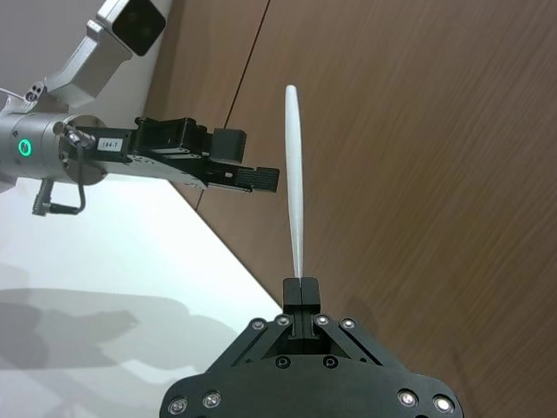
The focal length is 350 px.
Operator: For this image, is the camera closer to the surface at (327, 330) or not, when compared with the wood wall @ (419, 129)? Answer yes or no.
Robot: yes
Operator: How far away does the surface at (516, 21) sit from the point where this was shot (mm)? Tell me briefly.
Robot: From where the picture was taken, the surface at (516, 21) is about 348 millimetres away.
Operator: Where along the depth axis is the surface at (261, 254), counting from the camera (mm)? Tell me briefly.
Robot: The surface at (261, 254) lies at roughly 619 millimetres from the camera.
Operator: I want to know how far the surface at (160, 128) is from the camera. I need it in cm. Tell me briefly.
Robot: The estimated depth of the surface at (160, 128) from the camera is 20.8 centimetres.
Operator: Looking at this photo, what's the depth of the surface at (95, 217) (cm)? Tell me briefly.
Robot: Looking through the camera, the surface at (95, 217) is about 58.2 centimetres away.
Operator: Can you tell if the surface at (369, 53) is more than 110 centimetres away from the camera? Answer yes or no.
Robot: no
